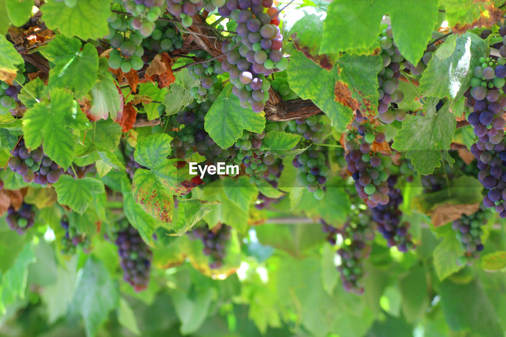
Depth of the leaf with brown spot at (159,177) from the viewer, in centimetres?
~63.4 centimetres

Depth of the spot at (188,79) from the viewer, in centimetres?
~64.1 centimetres

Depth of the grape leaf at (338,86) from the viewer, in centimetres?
~56.3 centimetres

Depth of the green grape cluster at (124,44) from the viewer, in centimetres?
~55.2 centimetres

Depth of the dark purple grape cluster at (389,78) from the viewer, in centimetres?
~56.6 centimetres

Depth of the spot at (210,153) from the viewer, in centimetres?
~67.3 centimetres

